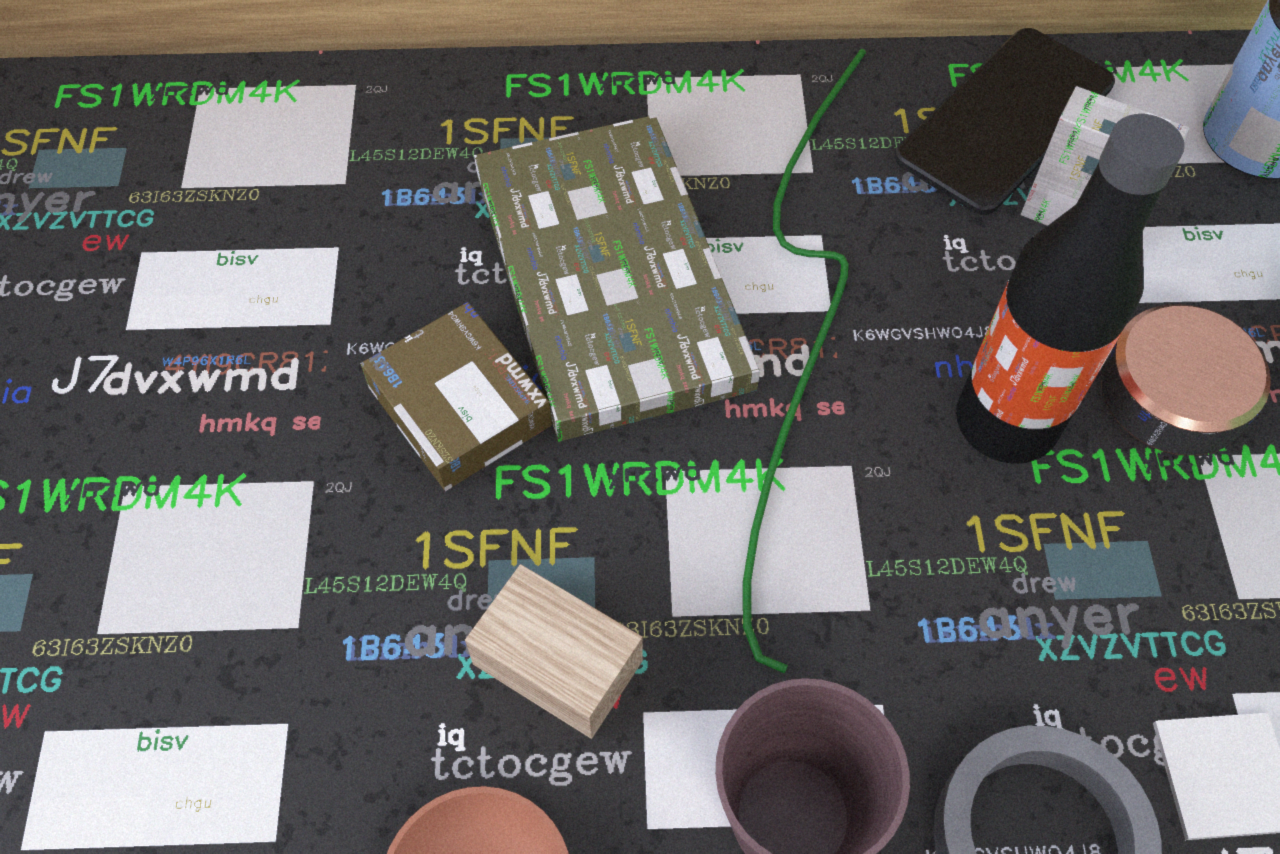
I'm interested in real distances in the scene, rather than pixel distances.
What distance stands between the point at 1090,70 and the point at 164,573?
0.667 metres

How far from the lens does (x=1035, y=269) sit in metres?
0.601

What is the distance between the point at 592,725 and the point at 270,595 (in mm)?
190

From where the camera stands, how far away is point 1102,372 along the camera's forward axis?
0.740 metres

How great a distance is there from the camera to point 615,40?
3.088 ft

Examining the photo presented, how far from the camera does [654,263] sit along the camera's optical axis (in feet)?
2.489

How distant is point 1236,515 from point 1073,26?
42.3cm

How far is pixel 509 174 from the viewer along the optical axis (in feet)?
2.601

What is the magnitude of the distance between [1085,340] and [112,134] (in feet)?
2.052

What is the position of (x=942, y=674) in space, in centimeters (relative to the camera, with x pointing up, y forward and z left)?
(-12.8, 65.7, -15.6)

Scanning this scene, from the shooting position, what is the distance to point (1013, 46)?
0.869 metres

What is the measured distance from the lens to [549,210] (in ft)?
2.555

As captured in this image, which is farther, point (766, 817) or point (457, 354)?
point (457, 354)

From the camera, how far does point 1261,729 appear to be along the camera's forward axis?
2.093 ft

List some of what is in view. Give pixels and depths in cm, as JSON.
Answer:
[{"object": "can", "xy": [1185, 379], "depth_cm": 70.4}, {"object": "box", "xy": [613, 278], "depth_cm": 75.3}]

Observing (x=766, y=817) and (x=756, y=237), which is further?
(x=756, y=237)

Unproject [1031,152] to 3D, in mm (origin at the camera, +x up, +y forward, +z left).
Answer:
(177, 821, -253)
